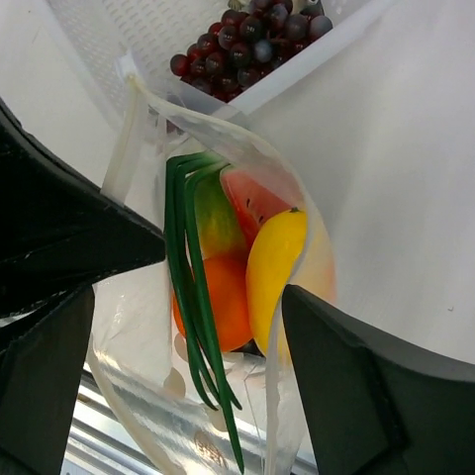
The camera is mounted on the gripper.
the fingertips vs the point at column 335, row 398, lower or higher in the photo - Higher.
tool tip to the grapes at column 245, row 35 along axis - 271 millimetres.
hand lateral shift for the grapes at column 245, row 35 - 51 millimetres right.
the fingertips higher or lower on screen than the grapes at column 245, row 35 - Lower.
